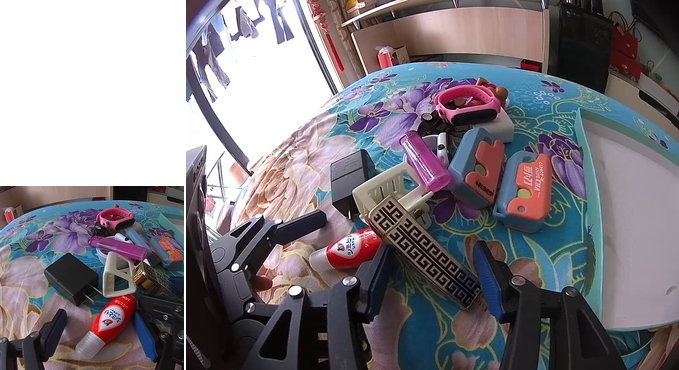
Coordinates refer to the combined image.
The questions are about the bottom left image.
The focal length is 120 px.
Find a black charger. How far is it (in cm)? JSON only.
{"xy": [71, 278], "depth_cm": 12.3}
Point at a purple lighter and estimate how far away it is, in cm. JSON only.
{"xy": [118, 246], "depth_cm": 14.6}
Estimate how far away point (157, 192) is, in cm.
102.0
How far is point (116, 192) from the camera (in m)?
1.027
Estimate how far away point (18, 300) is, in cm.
13.4
